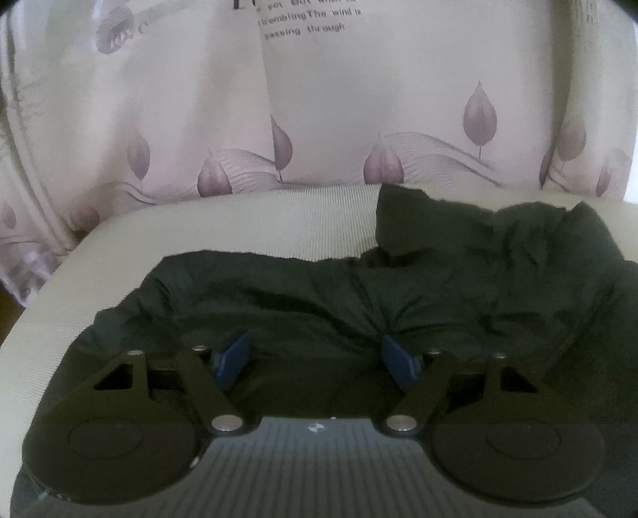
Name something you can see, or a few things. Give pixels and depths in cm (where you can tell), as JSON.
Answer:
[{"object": "leaf-printed curtain", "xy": [399, 100], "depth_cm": 32.9}, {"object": "dark garment", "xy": [359, 303]}, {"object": "cream-covered counter", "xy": [247, 223], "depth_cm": 37.4}]

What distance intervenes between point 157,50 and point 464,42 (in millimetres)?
414

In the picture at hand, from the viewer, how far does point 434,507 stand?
1.45 inches

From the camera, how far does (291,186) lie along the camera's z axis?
429 mm

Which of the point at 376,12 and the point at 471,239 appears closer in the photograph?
the point at 471,239

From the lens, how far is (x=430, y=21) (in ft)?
0.826

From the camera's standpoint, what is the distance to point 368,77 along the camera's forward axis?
309mm

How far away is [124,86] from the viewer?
318mm

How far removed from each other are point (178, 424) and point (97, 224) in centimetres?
56.3

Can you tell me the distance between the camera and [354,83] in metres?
0.314

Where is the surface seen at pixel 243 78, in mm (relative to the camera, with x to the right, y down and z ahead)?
(-93, -242, 325)

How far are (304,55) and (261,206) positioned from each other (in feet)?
0.691

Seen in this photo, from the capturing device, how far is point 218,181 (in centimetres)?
43.6

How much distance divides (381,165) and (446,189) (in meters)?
0.100

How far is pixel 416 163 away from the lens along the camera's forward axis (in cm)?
38.9

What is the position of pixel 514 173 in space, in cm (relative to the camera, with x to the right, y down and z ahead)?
(31.6, -14.4, 37.8)

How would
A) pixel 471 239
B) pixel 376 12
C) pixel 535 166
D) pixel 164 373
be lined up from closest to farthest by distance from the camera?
pixel 164 373
pixel 471 239
pixel 376 12
pixel 535 166

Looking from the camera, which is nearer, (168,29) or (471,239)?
(471,239)
